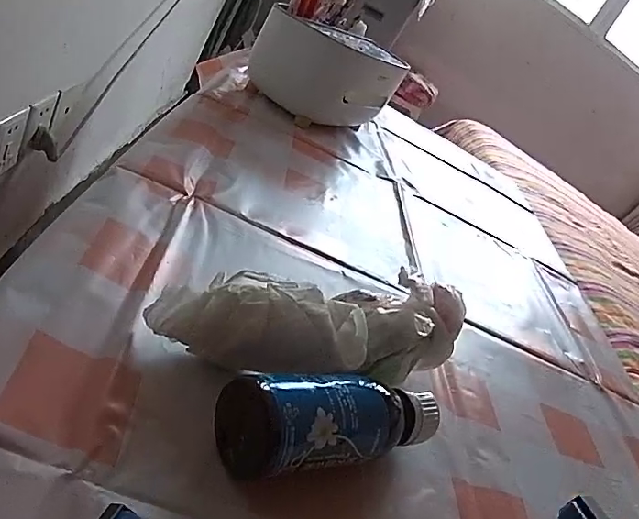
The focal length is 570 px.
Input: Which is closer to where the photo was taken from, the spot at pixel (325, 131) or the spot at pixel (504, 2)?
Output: The spot at pixel (325, 131)
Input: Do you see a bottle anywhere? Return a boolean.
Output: True
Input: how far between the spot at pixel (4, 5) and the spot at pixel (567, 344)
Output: 67.4 cm
